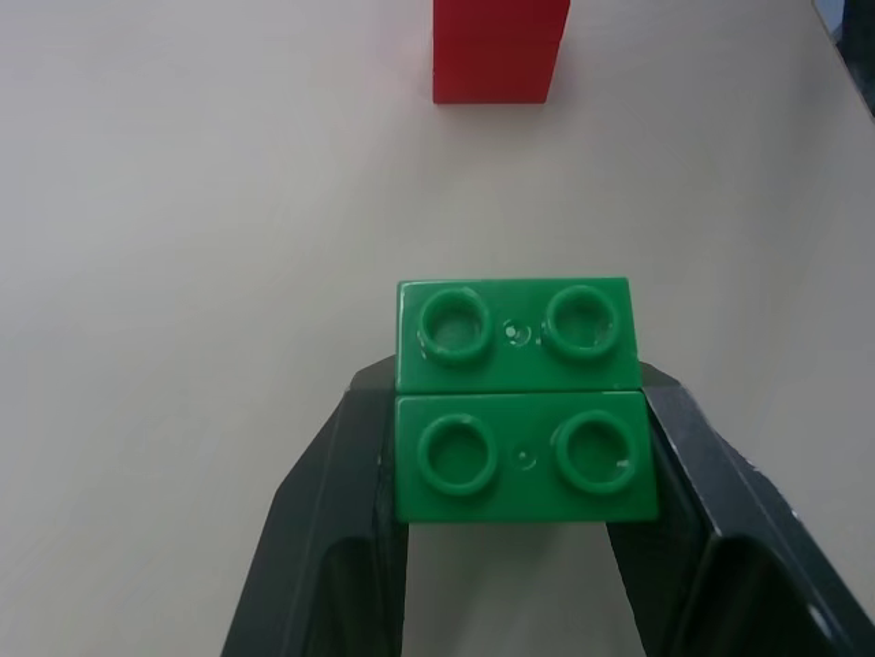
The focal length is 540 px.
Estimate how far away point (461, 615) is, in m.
0.090
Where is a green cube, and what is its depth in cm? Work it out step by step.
Pixel: (542, 334)
Endpoints: (397, 338), (634, 333)
Span in the image = sqrt((634 - 397)^2 + (338 - 333)^2) = 237 px
Physical span: about 3.4 cm
Depth = focal length * physical span / span in the image = 540 * 3.4 / 237 = 7.7 cm
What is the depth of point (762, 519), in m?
0.060
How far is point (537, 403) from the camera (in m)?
0.073
